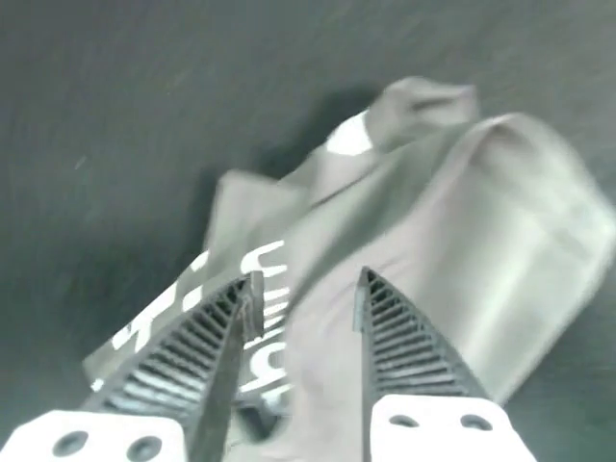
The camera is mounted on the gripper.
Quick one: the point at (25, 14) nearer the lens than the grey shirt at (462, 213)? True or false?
false
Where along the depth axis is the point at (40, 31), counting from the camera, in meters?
approx. 0.242 m
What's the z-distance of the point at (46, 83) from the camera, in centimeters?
approx. 24.0 cm
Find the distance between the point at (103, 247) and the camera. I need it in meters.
approx. 0.231 m
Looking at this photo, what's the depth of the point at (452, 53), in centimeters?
approx. 20.3 cm
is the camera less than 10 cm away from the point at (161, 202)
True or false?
false
